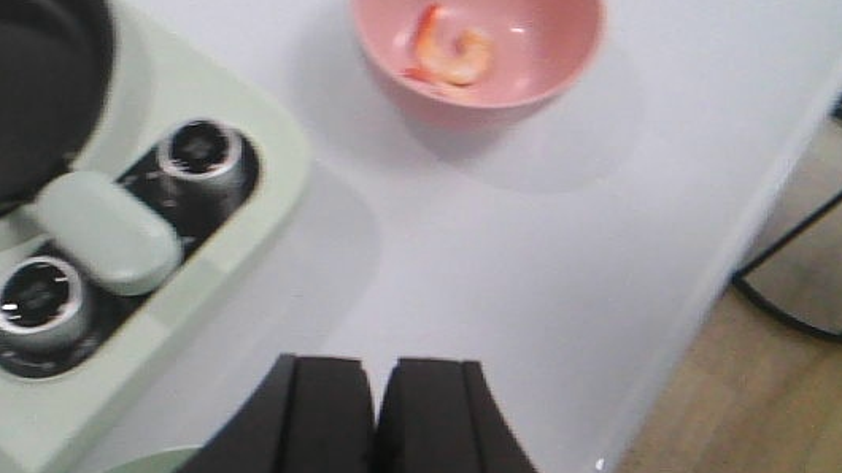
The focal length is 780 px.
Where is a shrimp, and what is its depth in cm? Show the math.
Pixel: (463, 65)
Endpoints: (415, 38), (491, 62)
Span in pixels = sqrt((491 - 415)^2 + (62 - 38)^2) = 80 px
Physical span ≈ 4.6 cm
Distance from the camera = focal length * physical span / span in pixels = 780 * 4.6 / 80 = 44.8 cm
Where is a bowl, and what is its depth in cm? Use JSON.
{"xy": [480, 11], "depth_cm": 45.9}
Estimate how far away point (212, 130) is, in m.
0.332
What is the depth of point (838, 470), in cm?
118.2
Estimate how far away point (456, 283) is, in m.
0.398
